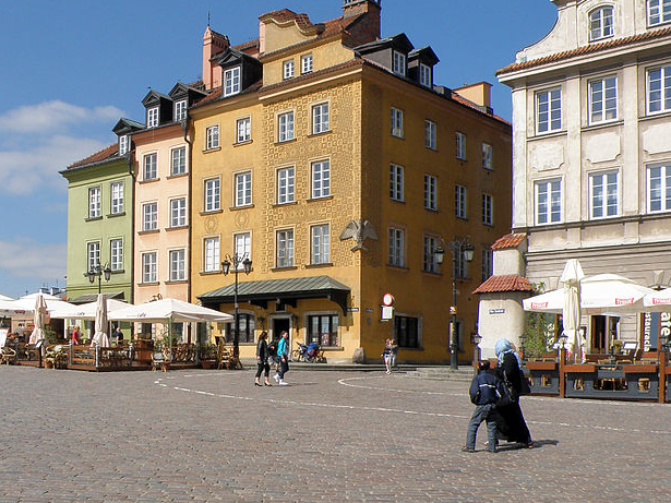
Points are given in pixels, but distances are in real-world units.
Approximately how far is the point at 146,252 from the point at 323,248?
44.6 ft

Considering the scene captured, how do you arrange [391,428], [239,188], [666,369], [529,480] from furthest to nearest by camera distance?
[239,188] > [666,369] > [391,428] > [529,480]

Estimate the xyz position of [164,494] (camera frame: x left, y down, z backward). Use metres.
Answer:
(1.50, 2.13, -7.79)

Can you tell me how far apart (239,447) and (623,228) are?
68.2 ft

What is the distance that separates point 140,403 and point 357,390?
7093mm

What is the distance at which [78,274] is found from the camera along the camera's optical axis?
5514 cm

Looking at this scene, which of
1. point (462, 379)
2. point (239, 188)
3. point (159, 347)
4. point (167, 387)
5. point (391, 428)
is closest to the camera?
point (391, 428)

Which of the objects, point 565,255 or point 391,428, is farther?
point 565,255

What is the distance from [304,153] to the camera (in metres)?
42.1

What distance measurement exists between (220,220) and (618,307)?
27413 mm

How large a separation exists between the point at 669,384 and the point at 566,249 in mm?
11031

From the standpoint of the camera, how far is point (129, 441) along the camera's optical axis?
1148 cm

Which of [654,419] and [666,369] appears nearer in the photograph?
[654,419]

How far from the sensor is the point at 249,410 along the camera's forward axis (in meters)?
16.4

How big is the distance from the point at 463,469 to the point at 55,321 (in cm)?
5255

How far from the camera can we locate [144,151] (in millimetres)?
51085

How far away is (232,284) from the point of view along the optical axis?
1743 inches

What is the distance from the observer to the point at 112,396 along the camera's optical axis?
1967cm

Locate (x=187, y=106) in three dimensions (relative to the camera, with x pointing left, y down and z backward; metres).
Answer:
(8.08, -7.90, -49.02)

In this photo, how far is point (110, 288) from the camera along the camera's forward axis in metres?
52.0

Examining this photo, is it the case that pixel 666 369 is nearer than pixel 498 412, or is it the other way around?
pixel 498 412

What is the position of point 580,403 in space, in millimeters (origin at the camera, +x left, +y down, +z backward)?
(-5431, 3355, -19493)

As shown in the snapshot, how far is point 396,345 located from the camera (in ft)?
132
